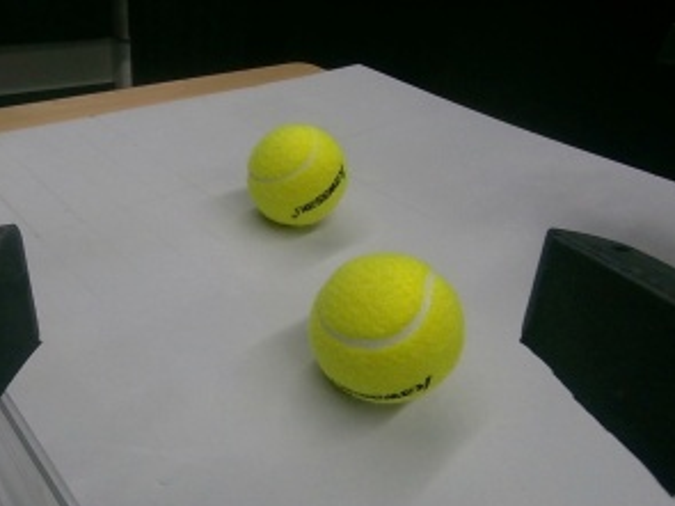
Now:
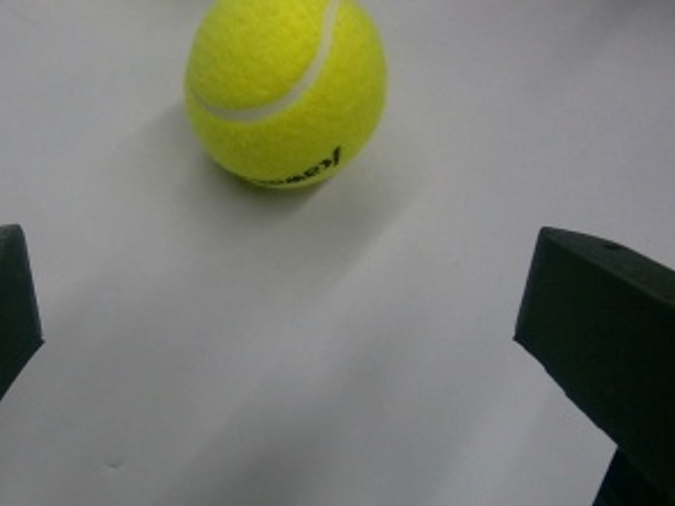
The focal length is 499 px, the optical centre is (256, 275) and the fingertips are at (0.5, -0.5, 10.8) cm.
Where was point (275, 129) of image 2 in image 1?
[387, 357]
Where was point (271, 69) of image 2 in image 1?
[388, 315]
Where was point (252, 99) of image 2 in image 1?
[372, 334]
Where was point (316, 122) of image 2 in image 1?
[417, 356]
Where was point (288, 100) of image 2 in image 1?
[398, 338]
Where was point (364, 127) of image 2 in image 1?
[449, 364]
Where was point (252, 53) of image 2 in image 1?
[374, 303]
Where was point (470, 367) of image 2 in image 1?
out of view
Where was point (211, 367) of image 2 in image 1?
out of view
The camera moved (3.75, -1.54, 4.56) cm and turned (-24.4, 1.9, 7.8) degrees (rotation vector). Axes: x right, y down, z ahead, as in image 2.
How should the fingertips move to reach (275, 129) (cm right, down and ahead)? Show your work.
Same point in image 1: (387, 357)
Lens distortion: small
Corrected for the turn = (387, 357) rotated by (24.4, -1.9, -7.8) degrees = (368, 123)
Disparity in x = 368 - 275 = 93 px
Pixels from centre = 368 - 256 = 112 px
Depth = (focal length · move right - pixels from centre · move ahead) / disparity = (499 · 3.75 - 112 · 4.56) / 93 = (1871.25 - 510.72) / 93 = 1360.53 / 93 = 14.6 cm
Right of the camera = (x - centre x) · depth / focal length = (275 - 256) · 14.6 / 499 = 0.6 cm
Down from the camera = (y - centre y) · depth / focal length = (129 - 275) · 14.6 / 499 = -4.3 cm
From the fingertips = (right, down, depth) - fingertips = (0.6, -4.3, 14.6) - (0.5, -0.5, 10.8) = (0.1, -3.8, 3.8) cm
Would closing now pinch that exact spot? no
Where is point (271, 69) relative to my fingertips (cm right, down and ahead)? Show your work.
Same point in image 1: (388, 315)
Lens distortion: small
Corrected for the turn = (388, 315) rotated by (24.4, -1.9, -7.8) degrees = (368, 77)
Disparity in x = 368 - 271 = 97 px
Pixels from centre = 368 - 256 = 112 px
Depth = (focal length · move right - pixels from centre · move ahead) / disparity = (499 · 3.75 - 112 · 4.56) / 97 = (1871.25 - 510.72) / 97 = 1360.53 / 97 = 14.0 cm
Right of the camera = (x - centre x) · depth / focal length = (271 - 256) · 14.0 / 499 = 0.4 cm
Down from the camera = (y - centre y) · depth / focal length = (69 - 275) · 14.0 / 499 = -5.8 cm
From the fingertips = (right, down, depth) - fingertips = (0.4, -5.8, 14.0) - (0.5, -0.5, 10.8) = (-0.1, -5.3, 3.2) cm
Would closing now pinch that exact spot? no
